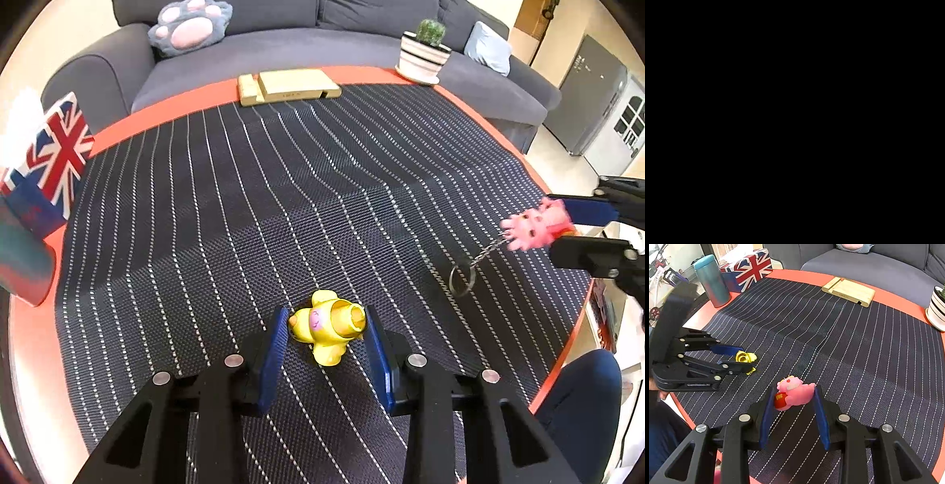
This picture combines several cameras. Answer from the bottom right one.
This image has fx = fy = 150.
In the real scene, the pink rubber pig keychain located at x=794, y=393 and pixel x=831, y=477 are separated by 13.7 cm, point to point.
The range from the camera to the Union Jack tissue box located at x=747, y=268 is 35.8 cm.
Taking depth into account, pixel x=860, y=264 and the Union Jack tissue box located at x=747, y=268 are 51.0 cm apart.
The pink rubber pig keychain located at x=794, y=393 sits 11.8 cm from the camera.
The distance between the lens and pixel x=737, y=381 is 23.3 cm.
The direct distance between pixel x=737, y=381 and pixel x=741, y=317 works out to 16.1 cm.
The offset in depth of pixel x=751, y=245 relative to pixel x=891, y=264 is -17.7 cm.
